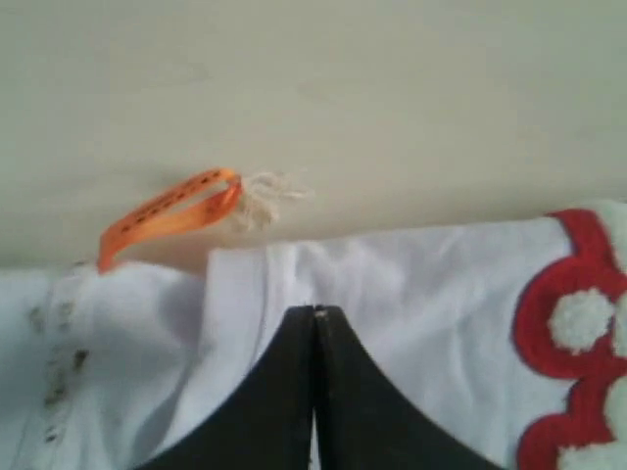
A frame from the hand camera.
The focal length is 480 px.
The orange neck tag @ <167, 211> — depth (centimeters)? 17.5
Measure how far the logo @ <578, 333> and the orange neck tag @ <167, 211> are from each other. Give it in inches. 6.3
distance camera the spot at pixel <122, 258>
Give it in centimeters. 17.2
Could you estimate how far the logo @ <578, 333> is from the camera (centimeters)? 18.5
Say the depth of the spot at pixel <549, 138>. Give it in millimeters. 209
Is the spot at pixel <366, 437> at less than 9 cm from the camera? yes
